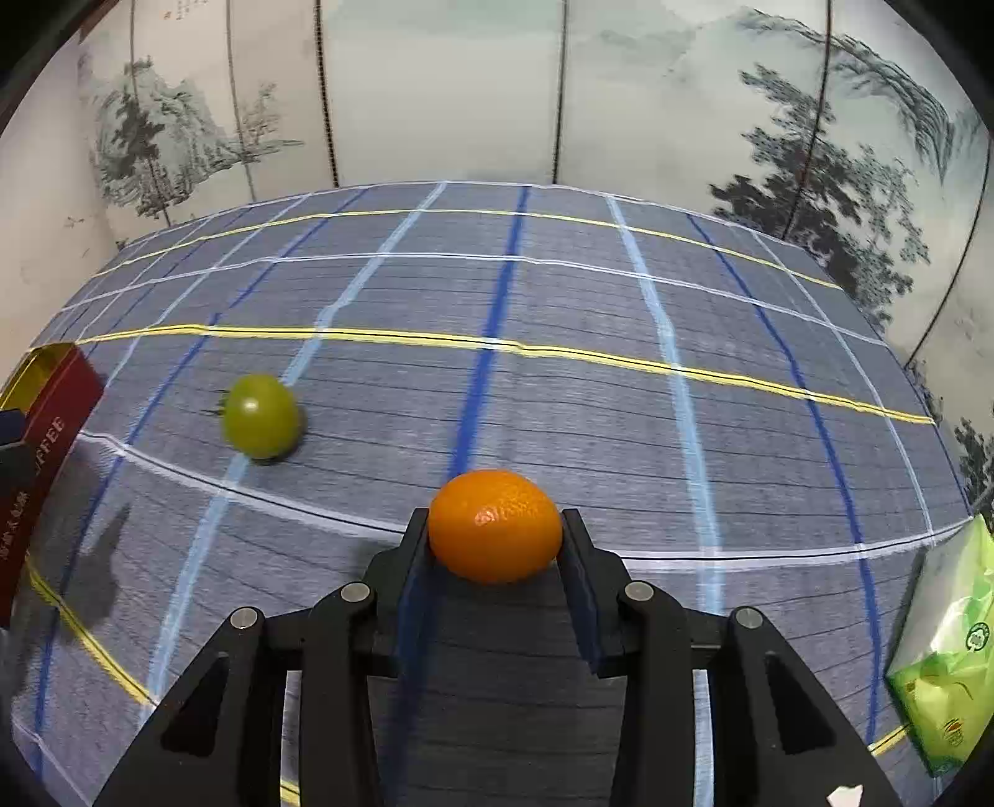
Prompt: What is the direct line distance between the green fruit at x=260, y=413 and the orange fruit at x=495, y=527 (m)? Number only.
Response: 0.106

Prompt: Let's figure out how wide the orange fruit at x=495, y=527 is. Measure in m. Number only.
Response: 0.037

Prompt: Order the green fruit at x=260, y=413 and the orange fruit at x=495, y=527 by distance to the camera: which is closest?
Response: orange fruit

